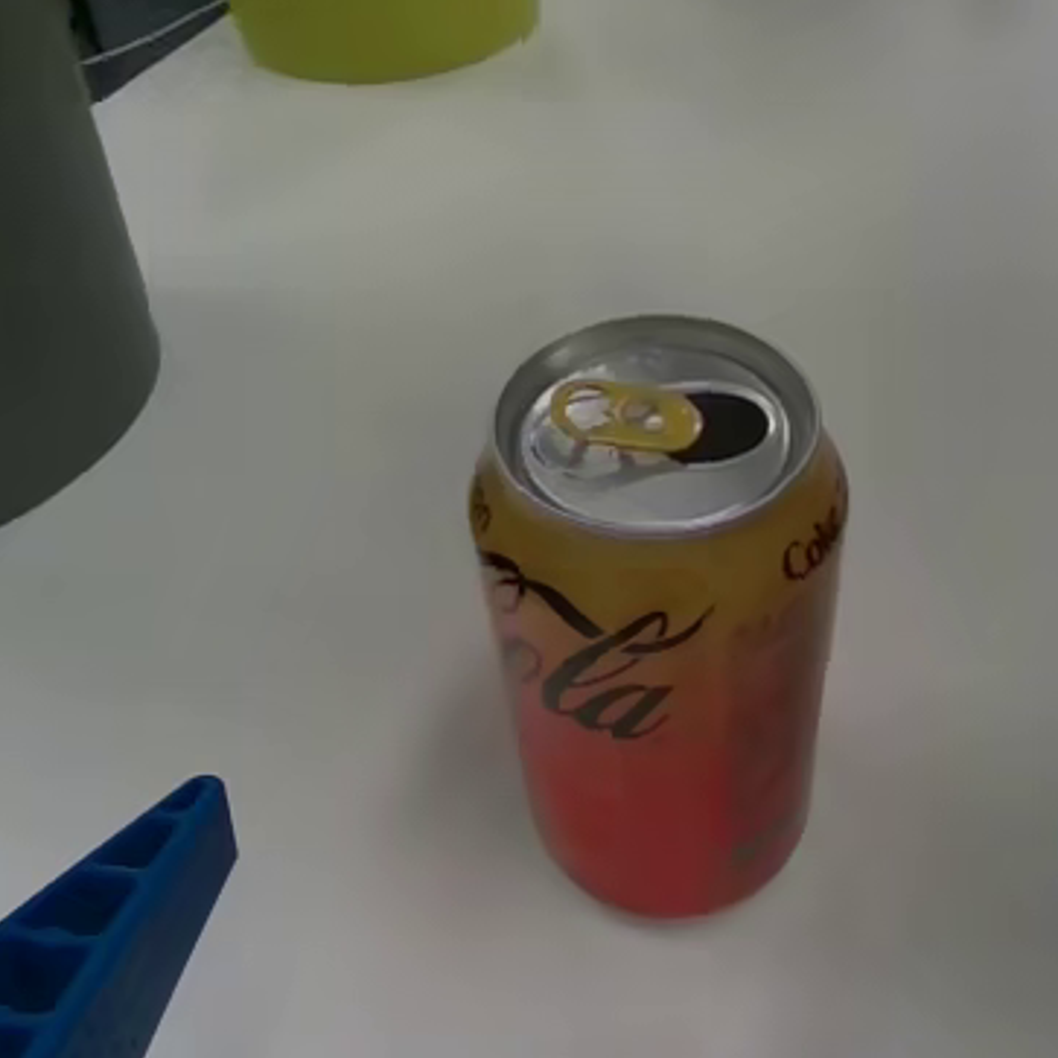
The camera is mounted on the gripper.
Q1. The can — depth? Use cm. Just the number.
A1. 18.5

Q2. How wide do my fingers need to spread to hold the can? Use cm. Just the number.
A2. 6.3

